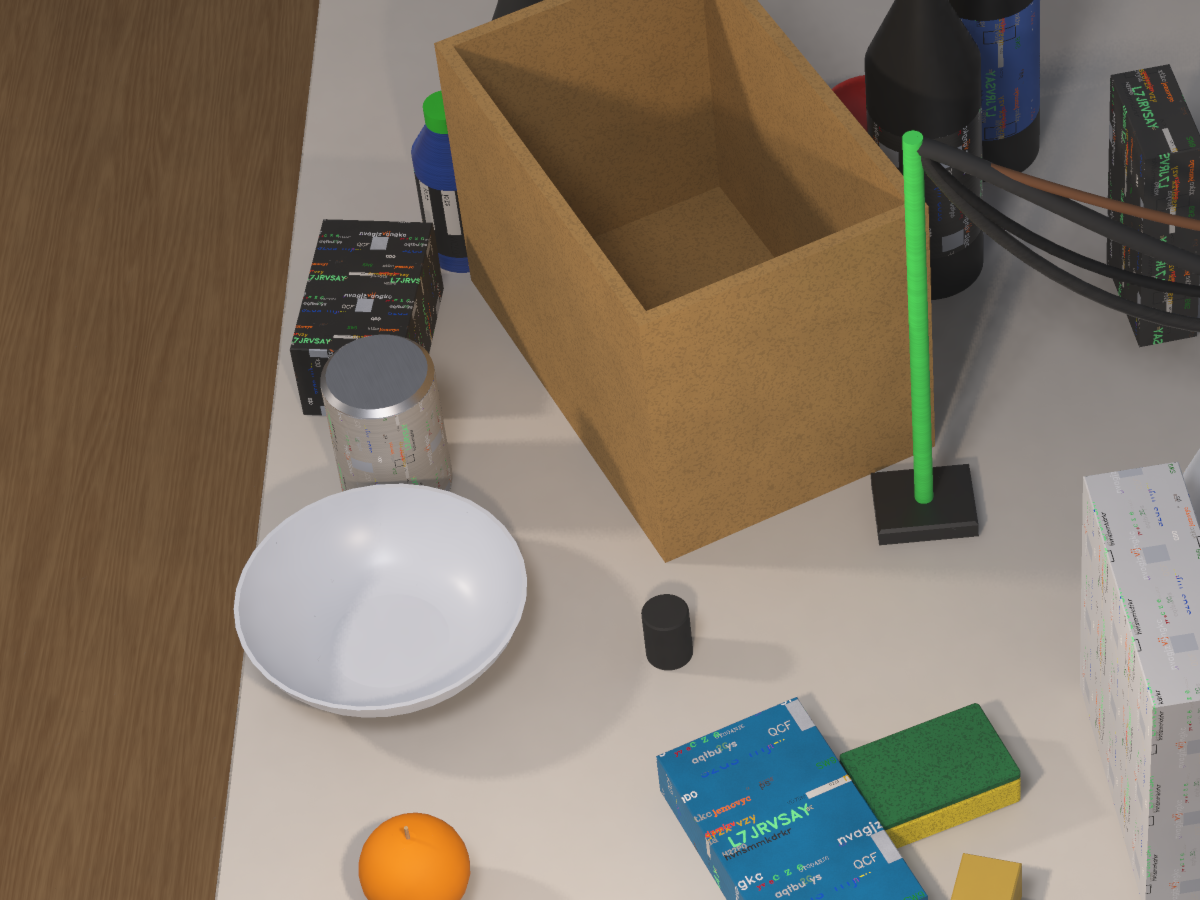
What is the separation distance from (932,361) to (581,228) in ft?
0.838

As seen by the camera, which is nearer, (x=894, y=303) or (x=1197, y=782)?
(x=1197, y=782)

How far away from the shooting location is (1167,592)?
83.08 inches

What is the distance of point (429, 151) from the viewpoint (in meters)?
2.541

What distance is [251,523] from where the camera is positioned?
3.419 metres

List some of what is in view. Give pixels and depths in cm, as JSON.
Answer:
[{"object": "box", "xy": [364, 294], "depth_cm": 251.1}, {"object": "sponge", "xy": [935, 775], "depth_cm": 224.5}]

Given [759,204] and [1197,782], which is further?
[759,204]

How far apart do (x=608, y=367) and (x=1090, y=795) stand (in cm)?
40.2

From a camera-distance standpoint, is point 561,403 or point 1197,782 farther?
point 561,403

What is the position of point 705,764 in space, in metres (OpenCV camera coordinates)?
(0.064, 0.190, 2.257)

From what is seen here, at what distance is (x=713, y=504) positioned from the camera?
2.398 m

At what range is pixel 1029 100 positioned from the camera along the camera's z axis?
2.587 meters

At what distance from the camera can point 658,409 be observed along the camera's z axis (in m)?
2.312

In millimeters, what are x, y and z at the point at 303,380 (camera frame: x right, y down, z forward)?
(-199, -47, 2504)

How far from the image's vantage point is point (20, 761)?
3255 millimetres

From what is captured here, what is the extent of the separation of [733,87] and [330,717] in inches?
20.43

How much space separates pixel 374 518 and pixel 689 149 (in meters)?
0.376

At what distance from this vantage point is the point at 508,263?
97.96 inches
